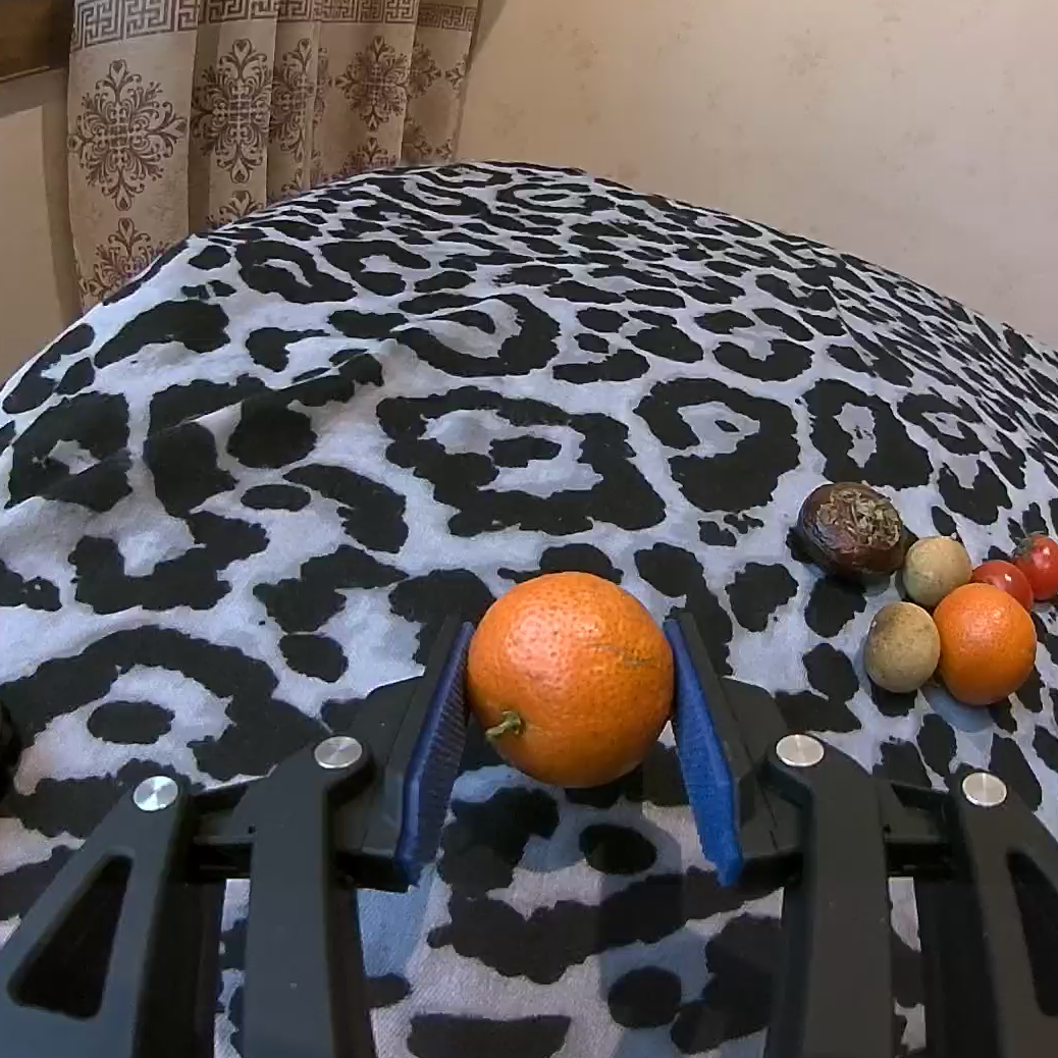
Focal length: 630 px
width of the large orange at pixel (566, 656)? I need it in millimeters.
roughly 36 mm

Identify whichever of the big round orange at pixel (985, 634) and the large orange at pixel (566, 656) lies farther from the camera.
the big round orange

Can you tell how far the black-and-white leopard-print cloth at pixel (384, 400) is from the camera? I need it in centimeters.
roughly 21.4 cm

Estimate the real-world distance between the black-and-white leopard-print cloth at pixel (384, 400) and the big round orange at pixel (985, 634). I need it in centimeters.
roughly 21.1 cm

